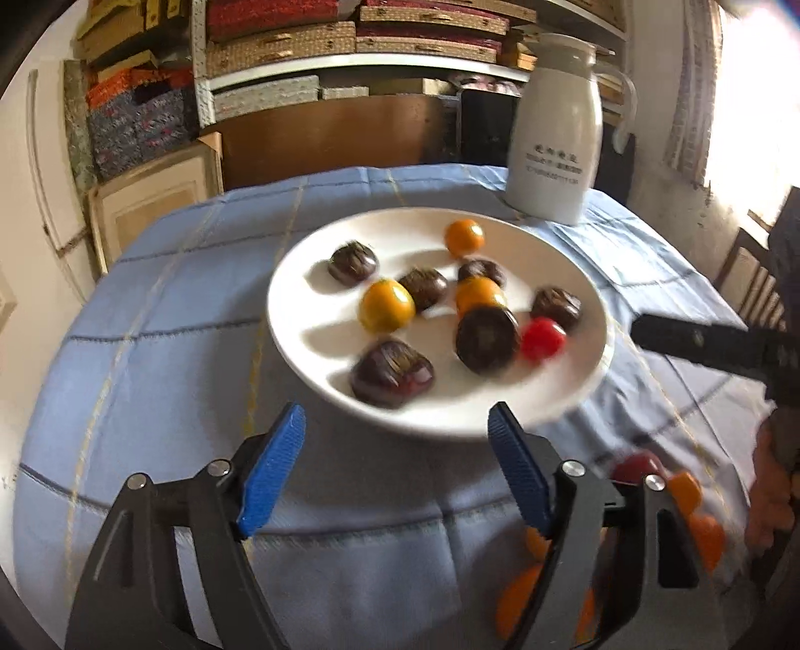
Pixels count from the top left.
### Does the yellow round fruit at pixel (x=387, y=308) have a width above 1.9 cm?
Yes.

### From the yellow round fruit at pixel (x=387, y=308) to the white plate at pixel (x=318, y=335): what is the 3D move in camera-relative left/right, up/down and forward/back? [centimeters]
4.8 cm left; 1.7 cm down; 1.6 cm forward.

### The white plate at pixel (x=318, y=335) is fixed in place; which horizontal direction should the orange at pixel (x=462, y=235) be shifted to reach it?
Left.

### For reaching the orange at pixel (x=462, y=235), does the white plate at pixel (x=318, y=335) go up or down in the picture?
Up.

